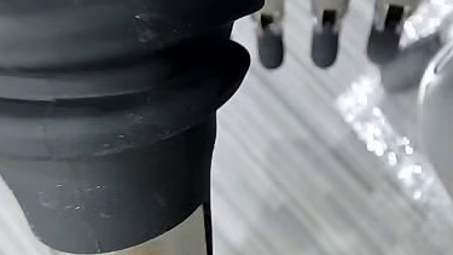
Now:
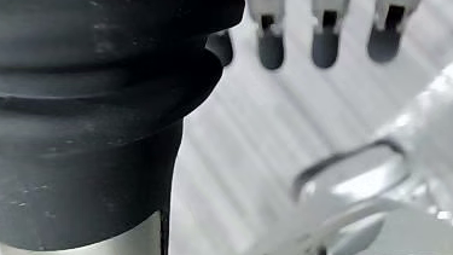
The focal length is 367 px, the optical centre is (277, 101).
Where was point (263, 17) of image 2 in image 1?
on the gripper
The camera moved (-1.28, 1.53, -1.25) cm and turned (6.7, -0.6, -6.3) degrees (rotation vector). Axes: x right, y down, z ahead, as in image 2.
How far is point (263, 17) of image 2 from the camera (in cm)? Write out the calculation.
Same point in image 1: it moves with the camera, so can't triangulate
Estimated depth ≈ 13.0 cm
